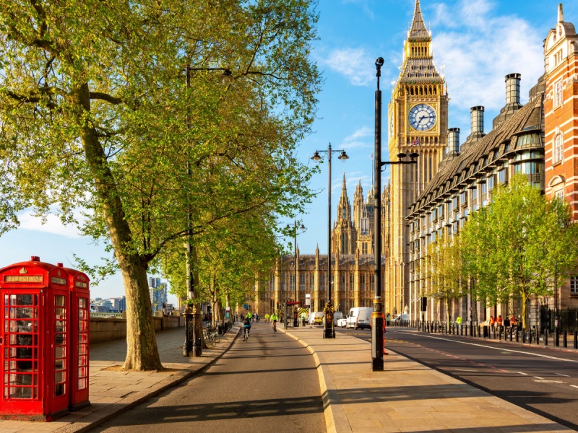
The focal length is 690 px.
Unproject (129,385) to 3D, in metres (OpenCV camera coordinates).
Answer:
(-3.40, 3.61, 14.56)

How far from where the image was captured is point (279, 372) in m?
19.1

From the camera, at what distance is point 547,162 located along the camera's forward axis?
54236mm

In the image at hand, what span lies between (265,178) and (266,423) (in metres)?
14.4

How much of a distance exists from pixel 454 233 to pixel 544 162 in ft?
68.5

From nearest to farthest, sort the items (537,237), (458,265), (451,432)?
(451,432), (537,237), (458,265)

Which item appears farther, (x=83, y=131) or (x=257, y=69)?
(x=257, y=69)

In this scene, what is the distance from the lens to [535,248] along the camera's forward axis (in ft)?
149

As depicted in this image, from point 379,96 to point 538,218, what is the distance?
30.4m

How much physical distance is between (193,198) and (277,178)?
3.46m

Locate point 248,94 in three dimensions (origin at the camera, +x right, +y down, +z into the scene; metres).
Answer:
(-1.48, -4.49, 25.28)

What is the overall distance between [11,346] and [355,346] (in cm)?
2096

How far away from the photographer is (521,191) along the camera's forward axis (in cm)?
4833

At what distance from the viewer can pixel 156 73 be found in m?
18.0

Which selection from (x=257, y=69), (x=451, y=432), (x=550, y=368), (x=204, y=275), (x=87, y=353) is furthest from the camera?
(x=204, y=275)

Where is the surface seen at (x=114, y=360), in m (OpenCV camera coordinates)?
(-5.57, 4.60, 21.77)

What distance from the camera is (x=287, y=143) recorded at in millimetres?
25549

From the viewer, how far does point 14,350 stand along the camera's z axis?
33.2 ft

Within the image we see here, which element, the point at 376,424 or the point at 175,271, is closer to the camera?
the point at 376,424

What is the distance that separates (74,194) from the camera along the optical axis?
59.5 feet

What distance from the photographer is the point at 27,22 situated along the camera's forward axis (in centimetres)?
1417

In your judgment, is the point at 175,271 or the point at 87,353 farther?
the point at 175,271

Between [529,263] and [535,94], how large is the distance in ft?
115
